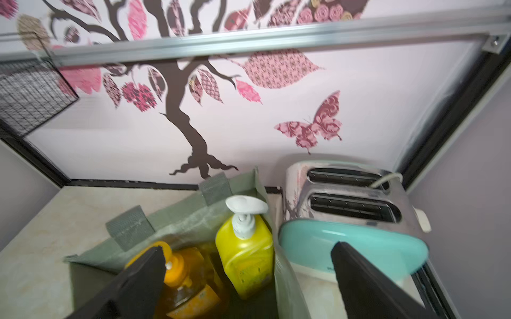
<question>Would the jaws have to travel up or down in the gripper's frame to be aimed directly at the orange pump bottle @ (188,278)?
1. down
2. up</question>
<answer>1</answer>
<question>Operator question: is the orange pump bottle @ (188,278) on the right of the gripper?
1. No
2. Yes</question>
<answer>1</answer>
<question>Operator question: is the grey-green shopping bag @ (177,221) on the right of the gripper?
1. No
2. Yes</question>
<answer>1</answer>
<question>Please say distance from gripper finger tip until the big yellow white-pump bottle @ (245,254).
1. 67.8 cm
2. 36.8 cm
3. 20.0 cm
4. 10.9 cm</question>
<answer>3</answer>
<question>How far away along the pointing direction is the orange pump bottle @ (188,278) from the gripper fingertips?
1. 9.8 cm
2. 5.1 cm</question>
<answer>1</answer>
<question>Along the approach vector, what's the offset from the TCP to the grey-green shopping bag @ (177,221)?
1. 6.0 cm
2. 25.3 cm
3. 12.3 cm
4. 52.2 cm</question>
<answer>3</answer>
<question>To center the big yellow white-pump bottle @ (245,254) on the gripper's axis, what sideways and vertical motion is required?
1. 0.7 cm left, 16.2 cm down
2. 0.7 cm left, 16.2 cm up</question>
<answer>1</answer>
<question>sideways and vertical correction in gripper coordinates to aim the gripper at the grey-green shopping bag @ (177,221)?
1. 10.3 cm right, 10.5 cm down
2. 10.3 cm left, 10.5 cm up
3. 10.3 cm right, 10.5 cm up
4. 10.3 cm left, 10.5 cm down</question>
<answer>4</answer>
